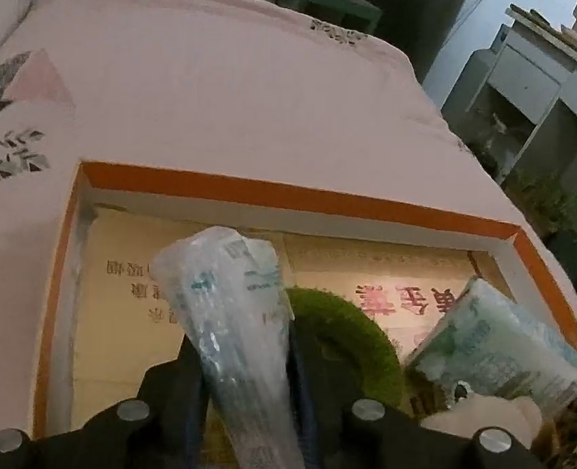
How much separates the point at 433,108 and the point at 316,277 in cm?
40.4

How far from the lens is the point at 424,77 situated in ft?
7.824

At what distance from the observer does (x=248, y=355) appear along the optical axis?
0.093 metres

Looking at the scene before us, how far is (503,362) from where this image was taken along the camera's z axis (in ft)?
0.518

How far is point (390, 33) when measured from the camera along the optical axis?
2.081 meters

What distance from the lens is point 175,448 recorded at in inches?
2.67

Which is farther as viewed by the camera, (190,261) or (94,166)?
(94,166)

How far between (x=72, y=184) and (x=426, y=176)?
30.0 centimetres

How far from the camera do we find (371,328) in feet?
0.575

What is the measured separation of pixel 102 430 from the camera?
68mm

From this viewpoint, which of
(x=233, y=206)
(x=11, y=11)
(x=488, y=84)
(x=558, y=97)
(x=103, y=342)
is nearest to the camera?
(x=103, y=342)

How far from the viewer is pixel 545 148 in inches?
49.06

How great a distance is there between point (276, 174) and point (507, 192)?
1316mm

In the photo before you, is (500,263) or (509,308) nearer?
(509,308)

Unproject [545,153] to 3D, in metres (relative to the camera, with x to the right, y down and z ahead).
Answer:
(0.913, -0.273, 1.264)

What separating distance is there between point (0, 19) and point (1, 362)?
1.218 feet

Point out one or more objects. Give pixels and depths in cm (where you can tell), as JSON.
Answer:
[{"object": "tissue pack", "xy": [239, 346], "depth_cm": 9.3}, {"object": "pink bed", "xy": [191, 66], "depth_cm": 35.0}, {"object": "orange-rimmed box", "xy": [300, 192], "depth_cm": 21.2}, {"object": "green fuzzy ring", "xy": [348, 346]}]

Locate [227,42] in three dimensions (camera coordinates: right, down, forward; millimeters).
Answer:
(-63, -207, 415)
